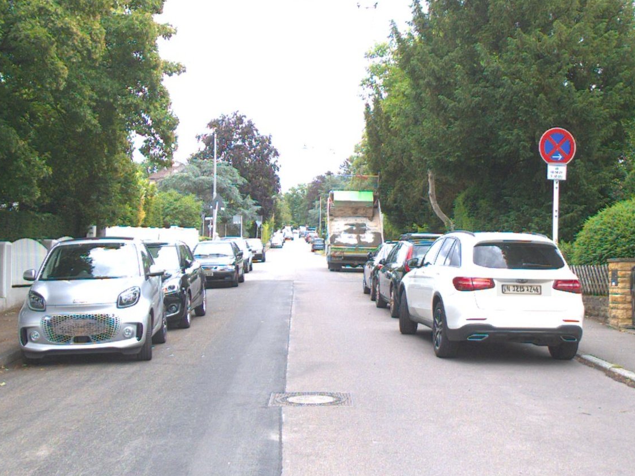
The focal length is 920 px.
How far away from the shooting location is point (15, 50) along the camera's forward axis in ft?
60.6

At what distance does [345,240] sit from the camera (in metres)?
41.9

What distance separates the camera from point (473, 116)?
25.6m

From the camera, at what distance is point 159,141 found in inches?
754

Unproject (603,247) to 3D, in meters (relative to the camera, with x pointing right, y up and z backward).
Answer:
(5.94, -0.18, -19.01)

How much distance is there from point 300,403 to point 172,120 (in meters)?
11.6

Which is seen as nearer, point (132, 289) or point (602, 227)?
point (132, 289)

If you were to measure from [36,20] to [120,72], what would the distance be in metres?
3.13

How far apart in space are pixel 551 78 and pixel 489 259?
1632 cm

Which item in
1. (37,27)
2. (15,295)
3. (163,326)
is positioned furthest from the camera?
(15,295)

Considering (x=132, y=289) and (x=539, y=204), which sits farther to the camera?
(x=539, y=204)

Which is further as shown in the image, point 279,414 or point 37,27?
point 37,27

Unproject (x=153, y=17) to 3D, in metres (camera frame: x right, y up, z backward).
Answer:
(-3.27, 4.18, -18.30)

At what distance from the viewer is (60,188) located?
24035mm

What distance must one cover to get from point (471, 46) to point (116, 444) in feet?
74.2

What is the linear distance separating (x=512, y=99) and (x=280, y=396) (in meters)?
17.1

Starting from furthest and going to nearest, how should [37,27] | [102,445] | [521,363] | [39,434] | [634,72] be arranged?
1. [634,72]
2. [37,27]
3. [521,363]
4. [39,434]
5. [102,445]

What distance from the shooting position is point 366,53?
3447 cm

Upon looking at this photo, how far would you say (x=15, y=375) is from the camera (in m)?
11.1

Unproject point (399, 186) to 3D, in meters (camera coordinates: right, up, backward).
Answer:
(3.84, 2.32, -43.26)

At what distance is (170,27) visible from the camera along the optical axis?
20.3 m

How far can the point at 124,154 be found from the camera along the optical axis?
959 inches

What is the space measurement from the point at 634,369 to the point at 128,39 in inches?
466
